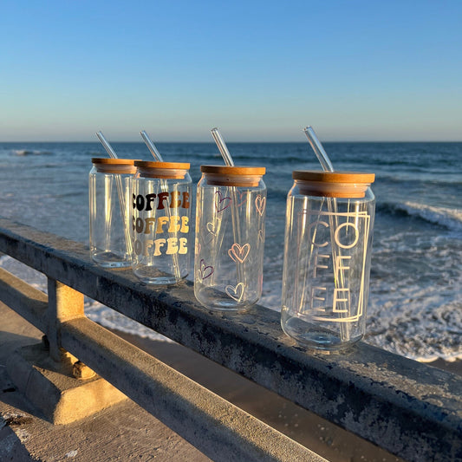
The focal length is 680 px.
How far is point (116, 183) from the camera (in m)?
0.861
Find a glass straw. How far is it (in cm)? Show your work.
Pixel: (331, 210)
Edges: (309, 125), (348, 338)
Size in the image = √((348 − 309)² + (338 − 125)²) = 217 px
Actual size ≈ 19.3 cm
Depth = focal length × actual size ÷ size in the image = 680 × 19.3 ÷ 217 = 60.5 cm
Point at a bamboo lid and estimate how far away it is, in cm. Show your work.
Pixel: (333, 183)
Edges: (292, 177), (373, 182)
Size in the image = √((373 − 292)² + (182 − 177)²) = 81 px
Actual size ≈ 6.7 cm
Depth = focal length × actual size ÷ size in the image = 680 × 6.7 ÷ 81 = 56.2 cm
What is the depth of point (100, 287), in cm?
81.3
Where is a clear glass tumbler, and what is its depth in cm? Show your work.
Pixel: (328, 258)
Edges: (321, 348), (335, 172)
Size in the image = √((335 − 321)² + (348 − 172)²) = 177 px
Actual size ≈ 15.4 cm
Depth = focal length × actual size ÷ size in the image = 680 × 15.4 ÷ 177 = 59.2 cm
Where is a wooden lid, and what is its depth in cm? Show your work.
Pixel: (334, 176)
Edges: (292, 174), (374, 178)
Size in the image = √((374 − 292)² + (178 − 174)²) = 82 px
Actual size ≈ 6.8 cm
Depth = focal length × actual size ÷ size in the image = 680 × 6.8 ÷ 82 = 56.4 cm
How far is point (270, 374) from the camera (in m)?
0.592
